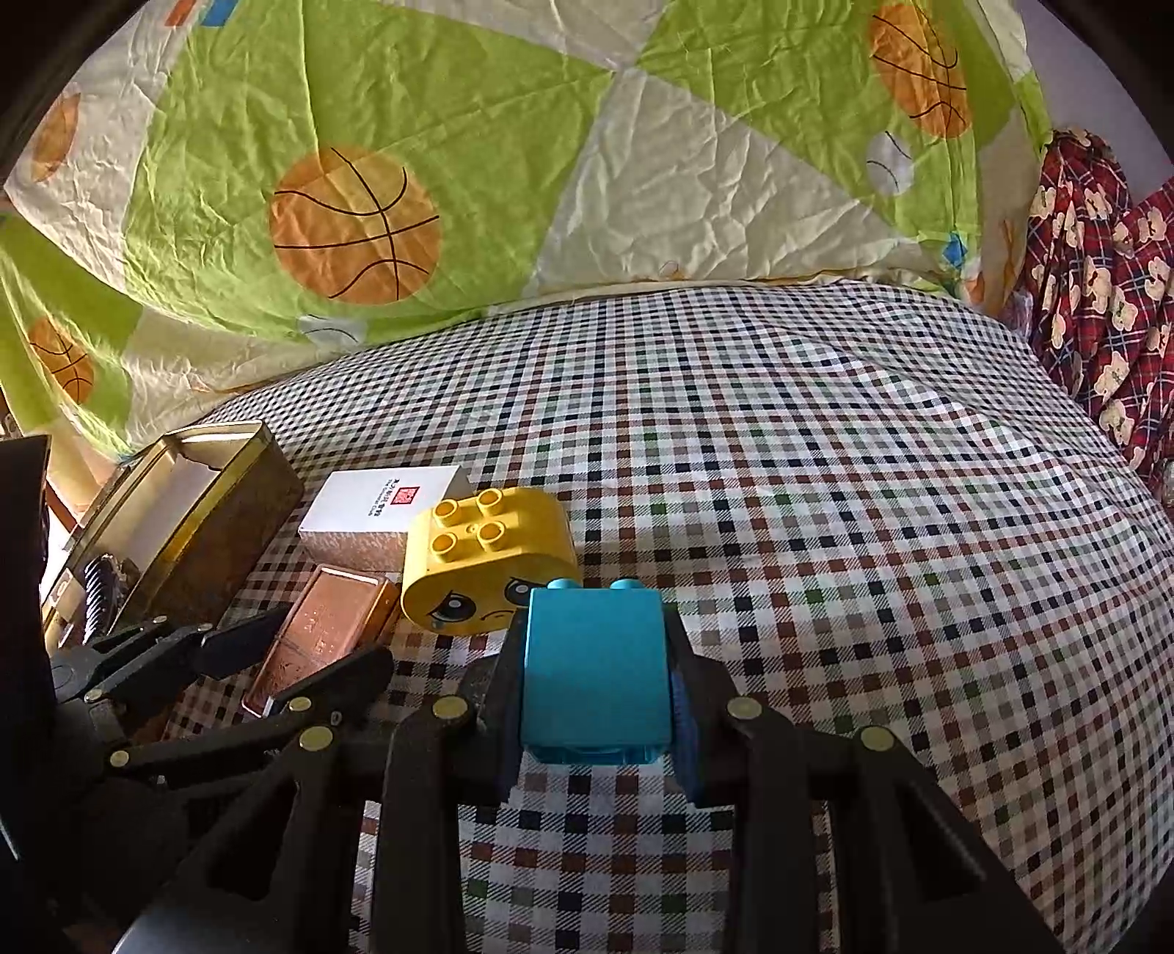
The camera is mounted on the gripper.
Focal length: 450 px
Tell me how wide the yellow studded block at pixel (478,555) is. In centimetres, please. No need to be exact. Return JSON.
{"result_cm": 6}
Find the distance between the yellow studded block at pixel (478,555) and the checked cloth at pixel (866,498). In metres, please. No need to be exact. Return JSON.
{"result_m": 0.16}
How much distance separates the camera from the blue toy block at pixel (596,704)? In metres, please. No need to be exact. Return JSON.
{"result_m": 0.09}
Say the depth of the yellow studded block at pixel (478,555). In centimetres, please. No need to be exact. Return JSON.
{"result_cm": 13}
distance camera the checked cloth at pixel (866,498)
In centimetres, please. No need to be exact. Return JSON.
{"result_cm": 17}
